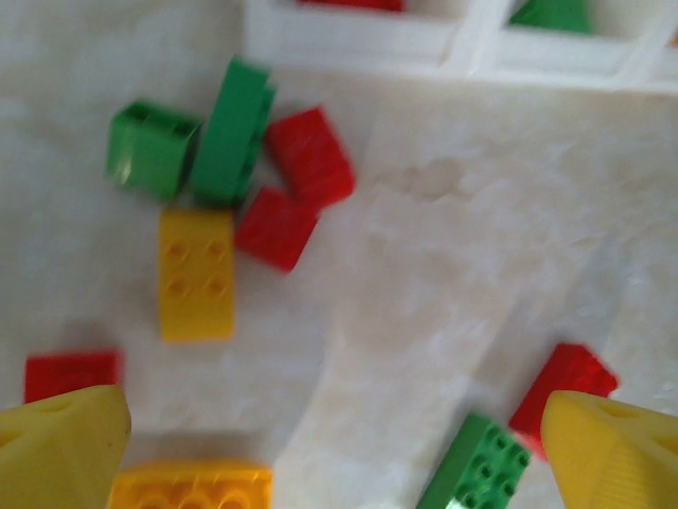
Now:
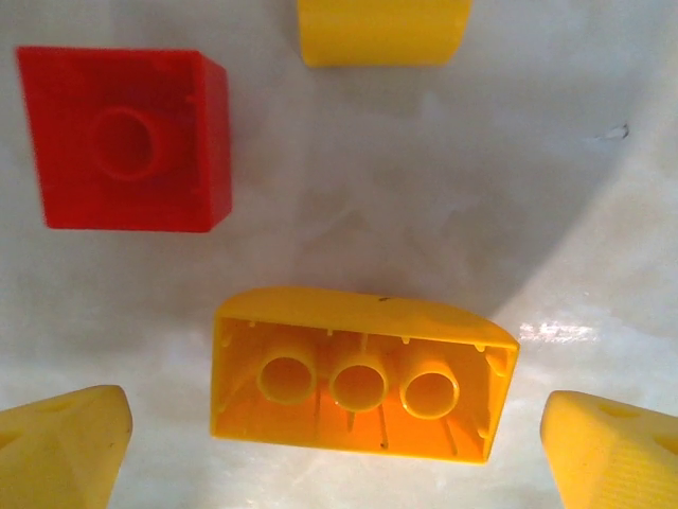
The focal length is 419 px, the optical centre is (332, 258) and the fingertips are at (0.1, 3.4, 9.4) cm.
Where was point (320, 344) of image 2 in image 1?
[171, 493]
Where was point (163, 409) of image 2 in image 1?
out of view
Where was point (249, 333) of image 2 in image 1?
[130, 492]
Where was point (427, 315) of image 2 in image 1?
[227, 466]
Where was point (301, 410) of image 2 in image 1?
out of view
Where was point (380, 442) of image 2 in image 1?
out of view
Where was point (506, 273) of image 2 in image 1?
[277, 437]
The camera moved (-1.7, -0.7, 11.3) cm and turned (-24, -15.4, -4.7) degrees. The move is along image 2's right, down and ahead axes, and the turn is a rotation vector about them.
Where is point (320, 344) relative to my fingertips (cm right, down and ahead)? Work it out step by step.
Same point in image 1: (171, 493)
Lens distortion: small
Without the rotation = (171, 493) rotated by (24, 15.4, 4.7) degrees = (294, 282)
Shift in y = 282 - 344 = -62 px
Pixels from centre = 282 - 258 = 24 px
Depth = (focal length * move down - pixels from centre * move ahead) / shift = (419 * (-0.7) - 24 * 11.3) / (-62) = (-293.3 - 271.2) / (-62) = -564.5 / (-62) = 9.1 cm
Right of the camera = (x - centre x) * depth / focal length = (320 - 332) * 9.1 / 419 = -0.3 cm
Down from the camera = (y - centre y) * depth / focal length = (344 - 258) * 9.1 / 419 = 1.9 cm
Offset = (right, down, depth) - fingertips = (-0.3, 1.9, 9.1) - (0.1, 3.4, 9.4) = (-0.4, -1.5, -0.3) cm
Between the fingers? maybe
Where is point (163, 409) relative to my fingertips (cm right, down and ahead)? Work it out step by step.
Same point in image 1: out of view, so can't triangulate
Estimated depth ~ 11.8 cm
Right of the camera = (x - centre x) * depth / focal length = (163 - 332) * 11.8 / 419 = -4.8 cm
Down from the camera = (y - centre y) * depth / focal length = (409 - 258) * 11.8 / 419 = 4.3 cm
Offset = (right, down, depth) - fingertips = (-4.8, 4.3, 11.8) - (0.1, 3.4, 9.4) = (-4.9, 0.9, 2.4) cm
Between the fingers? no
